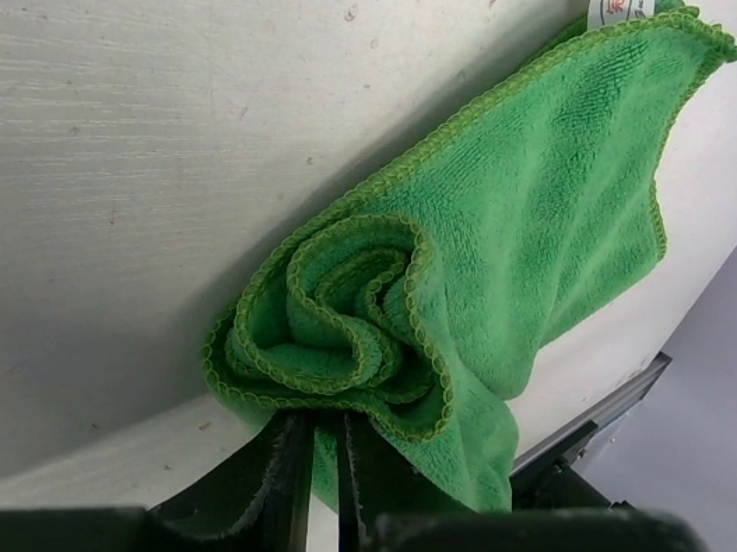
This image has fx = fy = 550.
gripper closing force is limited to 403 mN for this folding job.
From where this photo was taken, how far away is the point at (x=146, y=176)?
9.9cm
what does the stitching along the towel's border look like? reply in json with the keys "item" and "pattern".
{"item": "towel border", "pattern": "looped, scallop-like stitching"}
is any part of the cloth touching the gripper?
yes, it is
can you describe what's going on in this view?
a green towel lies on a pale, slightly speckled surface, with part of it bunched into a loose swirl and the rest stretching off to the upper right. dark gripper fingers reach in from the bottom edge and meet the bunched part. a dark metallic-looking strip runs along the lower right.
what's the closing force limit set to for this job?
403 mN
